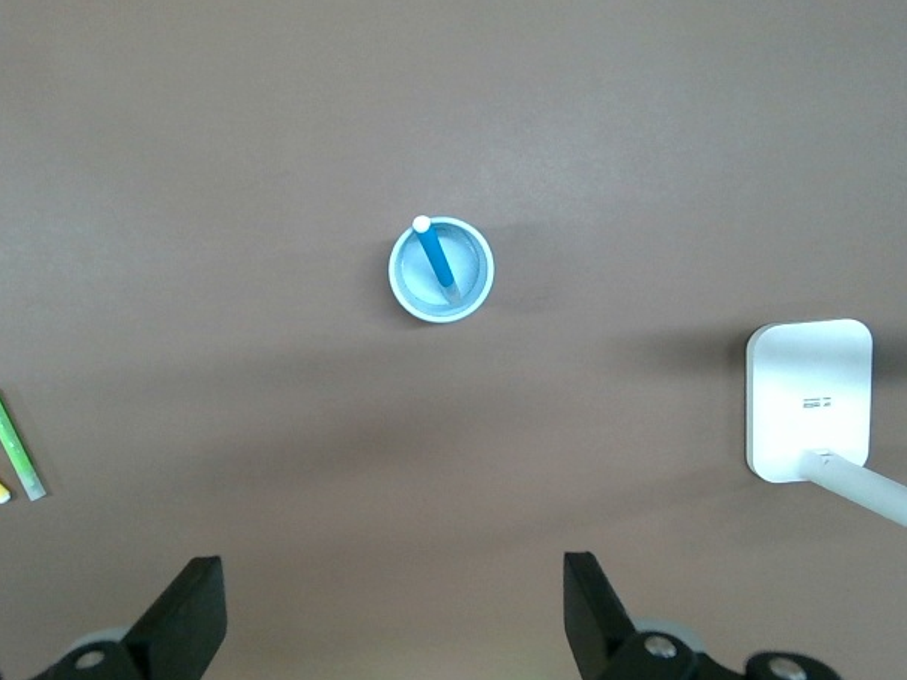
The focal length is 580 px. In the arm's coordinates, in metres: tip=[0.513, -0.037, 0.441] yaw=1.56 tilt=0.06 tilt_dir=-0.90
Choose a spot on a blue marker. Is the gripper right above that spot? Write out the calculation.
Blue marker: pixel (423, 224)
Spot straight below the gripper: (438, 345)
Gap right in the picture: about -0.008 m
Gap up in the picture: about 0.116 m
Picture right, in the arm's axes = (cos(yaw), sin(yaw)) = (cos(1.56), sin(1.56)) = (0.011, 1.000)
Picture up, in the arm's axes = (-sin(yaw), cos(yaw)) = (-1.000, 0.011)
Move = gap right * picture right + gap up * picture up = -0.008 * (0.011, 1.000) + 0.116 * (-1.000, 0.011) = (-0.116, -0.007) m
New position = tip + move = (0.513, -0.037) + (-0.116, -0.007) = (0.397, -0.044) m
Distance to move = sqrt((-0.116)^2 + (-0.007)^2) = 0.116 m
Lined up (within 0.02 m)? 0.116 >= 0.02, so no
